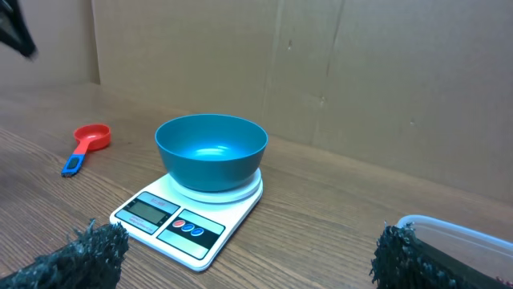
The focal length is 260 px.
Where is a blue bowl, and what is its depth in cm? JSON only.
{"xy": [211, 144], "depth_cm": 47.2}
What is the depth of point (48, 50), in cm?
82.6
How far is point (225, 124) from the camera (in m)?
0.467
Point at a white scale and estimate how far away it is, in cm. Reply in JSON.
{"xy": [180, 220], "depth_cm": 33.7}
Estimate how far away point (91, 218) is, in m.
0.350
